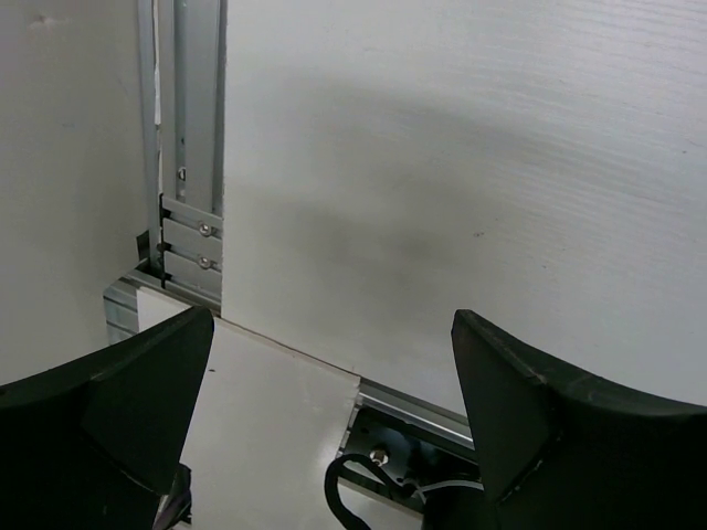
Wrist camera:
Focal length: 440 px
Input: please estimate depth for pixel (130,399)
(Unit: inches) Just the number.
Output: 3.8
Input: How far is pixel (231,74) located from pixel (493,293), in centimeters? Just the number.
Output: 18.6
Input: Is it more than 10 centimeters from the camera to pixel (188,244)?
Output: Yes
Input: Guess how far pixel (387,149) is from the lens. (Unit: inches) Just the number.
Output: 8.8
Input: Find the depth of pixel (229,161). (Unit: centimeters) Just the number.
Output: 25.9
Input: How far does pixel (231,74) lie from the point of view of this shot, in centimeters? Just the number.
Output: 23.1
